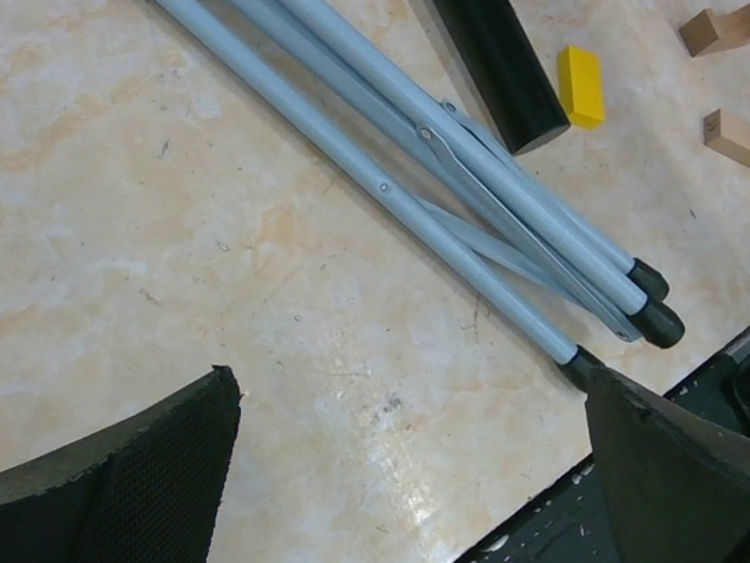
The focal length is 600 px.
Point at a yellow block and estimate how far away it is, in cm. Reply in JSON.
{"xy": [580, 68], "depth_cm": 38.1}
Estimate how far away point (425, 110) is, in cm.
26.7
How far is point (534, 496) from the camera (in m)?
0.301
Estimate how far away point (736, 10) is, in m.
0.467
